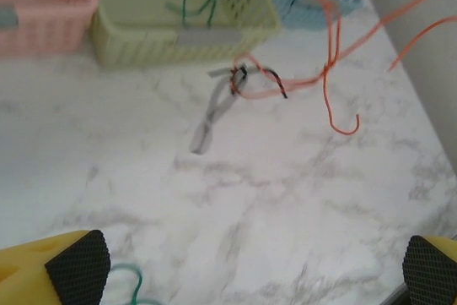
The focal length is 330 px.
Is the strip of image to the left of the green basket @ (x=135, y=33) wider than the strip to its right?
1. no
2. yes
1.
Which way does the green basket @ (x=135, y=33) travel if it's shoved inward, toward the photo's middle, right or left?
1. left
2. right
2.
